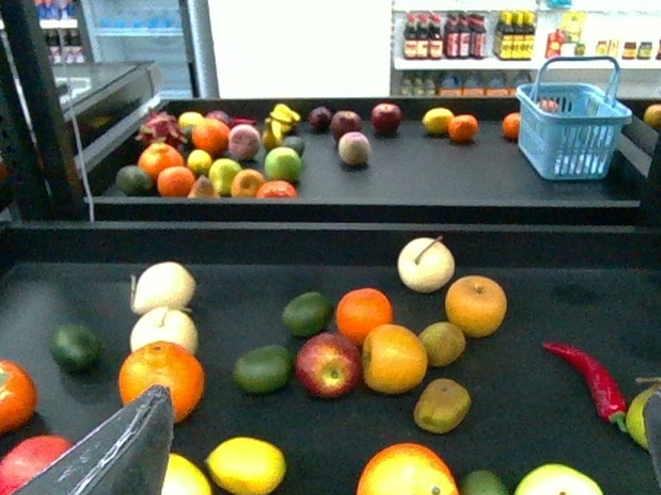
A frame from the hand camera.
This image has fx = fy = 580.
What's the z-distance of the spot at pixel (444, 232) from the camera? About 96.7 centimeters
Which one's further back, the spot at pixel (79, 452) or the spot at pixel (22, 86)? The spot at pixel (22, 86)
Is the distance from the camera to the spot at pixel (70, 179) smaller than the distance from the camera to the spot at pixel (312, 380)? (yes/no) No
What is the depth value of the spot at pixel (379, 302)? About 78.1 centimeters
